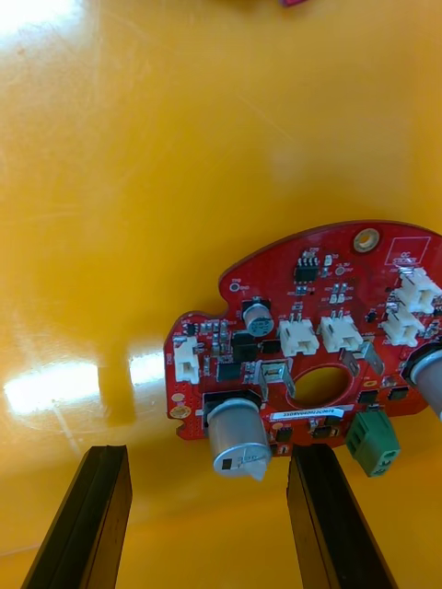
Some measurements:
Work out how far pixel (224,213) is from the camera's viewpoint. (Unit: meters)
0.089 m
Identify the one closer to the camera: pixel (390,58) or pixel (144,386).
pixel (390,58)
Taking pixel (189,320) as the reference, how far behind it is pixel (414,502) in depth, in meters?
0.043 m
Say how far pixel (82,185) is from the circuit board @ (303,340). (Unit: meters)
0.063 m
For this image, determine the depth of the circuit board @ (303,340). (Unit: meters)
0.089 m
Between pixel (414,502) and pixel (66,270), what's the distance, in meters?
0.143 m
